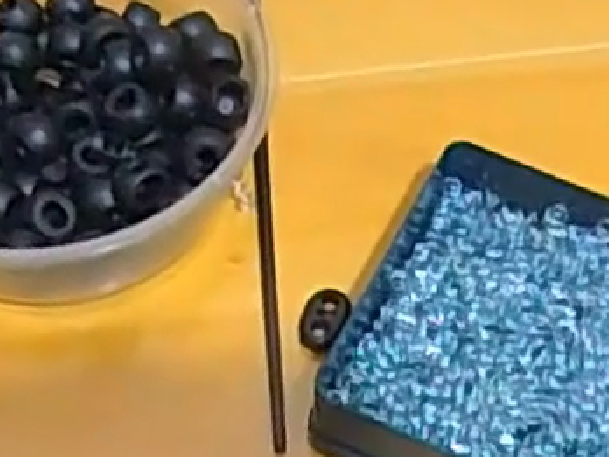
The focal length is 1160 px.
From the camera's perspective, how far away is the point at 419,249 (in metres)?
0.375

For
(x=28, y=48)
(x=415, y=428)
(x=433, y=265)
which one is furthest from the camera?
(x=28, y=48)

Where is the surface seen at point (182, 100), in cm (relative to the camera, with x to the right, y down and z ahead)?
(-4.0, -4.2, 38.2)

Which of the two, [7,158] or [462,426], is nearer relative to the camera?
[462,426]

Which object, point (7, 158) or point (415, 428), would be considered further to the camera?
point (7, 158)

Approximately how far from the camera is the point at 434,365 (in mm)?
350

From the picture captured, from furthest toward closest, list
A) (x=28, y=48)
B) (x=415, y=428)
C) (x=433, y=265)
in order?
(x=28, y=48), (x=433, y=265), (x=415, y=428)

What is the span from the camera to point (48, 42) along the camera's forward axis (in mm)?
411

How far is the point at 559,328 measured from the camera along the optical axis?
357mm

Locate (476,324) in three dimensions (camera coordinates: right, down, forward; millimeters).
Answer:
(54, 30, 359)

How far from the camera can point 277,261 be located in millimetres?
387

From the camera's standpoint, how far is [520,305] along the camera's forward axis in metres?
0.363

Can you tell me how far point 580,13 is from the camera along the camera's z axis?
466mm

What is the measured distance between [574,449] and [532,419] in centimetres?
1.5

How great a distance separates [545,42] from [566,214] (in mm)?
103

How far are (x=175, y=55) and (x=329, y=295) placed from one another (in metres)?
0.092

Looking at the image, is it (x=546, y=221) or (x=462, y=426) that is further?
(x=546, y=221)

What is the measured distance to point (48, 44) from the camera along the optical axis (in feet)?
1.349

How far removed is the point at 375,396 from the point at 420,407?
0.045 ft

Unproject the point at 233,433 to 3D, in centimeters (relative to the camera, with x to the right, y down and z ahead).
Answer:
(-2.1, 6.2, 35.7)

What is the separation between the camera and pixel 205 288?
1.266ft

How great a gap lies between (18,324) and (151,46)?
0.098 metres

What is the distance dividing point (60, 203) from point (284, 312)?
0.079m
